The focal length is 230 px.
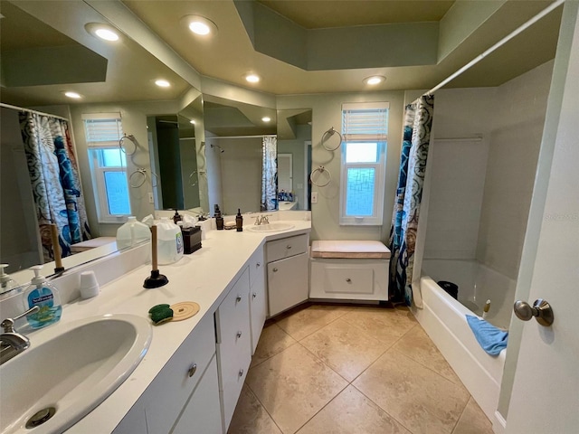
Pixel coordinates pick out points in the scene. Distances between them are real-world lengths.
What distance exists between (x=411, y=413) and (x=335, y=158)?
204 cm

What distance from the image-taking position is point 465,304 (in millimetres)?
2291

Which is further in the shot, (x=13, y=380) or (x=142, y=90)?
(x=142, y=90)

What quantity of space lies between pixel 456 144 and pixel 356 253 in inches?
59.5

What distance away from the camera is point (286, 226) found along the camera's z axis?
2.34 m

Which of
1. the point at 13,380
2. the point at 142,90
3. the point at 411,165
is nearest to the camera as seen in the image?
the point at 13,380

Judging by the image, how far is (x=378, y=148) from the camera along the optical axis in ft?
7.82

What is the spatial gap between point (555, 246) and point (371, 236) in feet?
6.13

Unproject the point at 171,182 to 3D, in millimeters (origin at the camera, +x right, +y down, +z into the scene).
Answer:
(-817, -241, 1601)

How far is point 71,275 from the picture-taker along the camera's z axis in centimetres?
91

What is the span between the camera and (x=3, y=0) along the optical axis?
2.34 ft

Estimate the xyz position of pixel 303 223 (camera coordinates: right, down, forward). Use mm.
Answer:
(146, 71, 2408)

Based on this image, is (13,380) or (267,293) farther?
(267,293)

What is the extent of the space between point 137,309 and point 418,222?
2.09 m

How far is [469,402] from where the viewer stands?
1356 millimetres

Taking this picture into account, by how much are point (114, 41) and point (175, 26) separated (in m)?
0.34

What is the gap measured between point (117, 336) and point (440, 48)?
249cm

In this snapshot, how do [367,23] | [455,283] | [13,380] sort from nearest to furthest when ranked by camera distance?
[13,380], [367,23], [455,283]

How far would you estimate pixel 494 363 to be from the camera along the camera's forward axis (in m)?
1.23

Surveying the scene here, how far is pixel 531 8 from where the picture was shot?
45.8 inches

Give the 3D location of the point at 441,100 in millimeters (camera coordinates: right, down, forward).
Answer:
(1490, -1137, 2262)

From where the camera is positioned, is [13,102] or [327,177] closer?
[13,102]

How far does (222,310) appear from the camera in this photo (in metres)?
1.01
